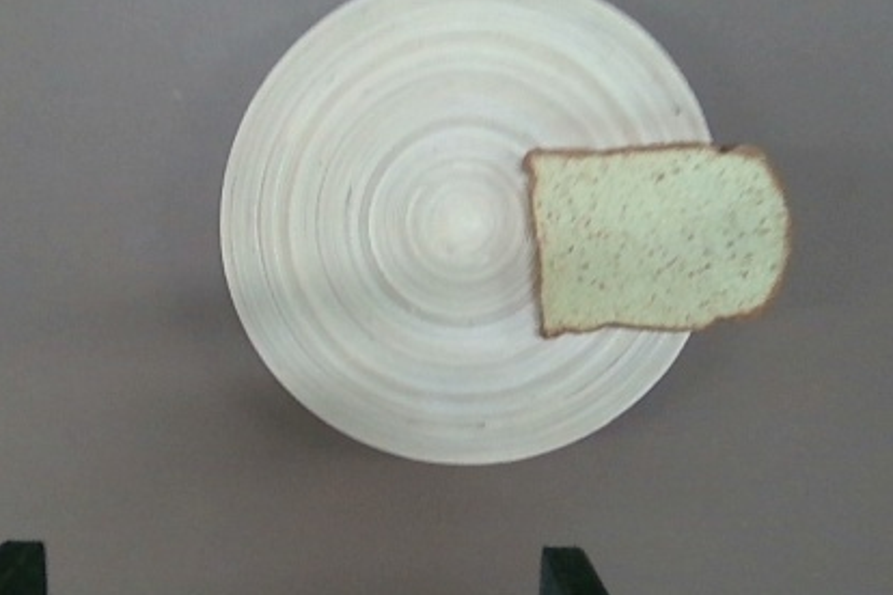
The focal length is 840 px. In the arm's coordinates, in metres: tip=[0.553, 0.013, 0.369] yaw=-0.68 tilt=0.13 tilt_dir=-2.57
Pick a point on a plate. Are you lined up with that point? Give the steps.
Plate: pixel (374, 227)
Going straight down, the gripper lands at: (356, 223)
Offset right in the image ≈ 0.010 m
Offset up in the image ≈ -0.002 m
Image right, in the arm's axes = (cos(yaw), sin(yaw)) = (cos(-0.68), sin(-0.68)) = (0.778, -0.629)
Image up, in the arm's axes = (-sin(yaw), cos(yaw)) = (0.629, 0.778)
Move = offset right × image right + offset up × image up = 0.010 × (0.778, -0.629) + (-0.002) × (0.629, 0.778) = (0.007, -0.008) m
Goal = tip + move = (0.553, 0.013) + (0.007, -0.008) = (0.560, 0.005) m
Length of the move = √(0.007² + (-0.008)²) = 0.011 m
Lined up (within 0.02 m)? 0.011 < 0.02, so yes
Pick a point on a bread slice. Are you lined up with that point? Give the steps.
Bread slice: pixel (661, 238)
Going straight down, the gripper lands at: (356, 223)
Offset right in the image ≈ 0.175 m
Offset up in the image ≈ -0.002 m
Image right, in the arm's axes = (cos(yaw), sin(yaw)) = (cos(-0.68), sin(-0.68)) = (0.778, -0.629)
Image up, in the arm's axes = (-sin(yaw), cos(yaw)) = (0.629, 0.778)
Move = offset right × image right + offset up × image up = 0.175 × (0.778, -0.629) + (-0.002) × (0.629, 0.778) = (0.135, -0.112) m
Goal = tip + move = (0.553, 0.013) + (0.135, -0.112) = (0.688, -0.099) m
Length of the move = √(0.135² + (-0.112)²) = 0.175 m
Lined up (within 0.02 m)? 0.175 ≥ 0.02, so no
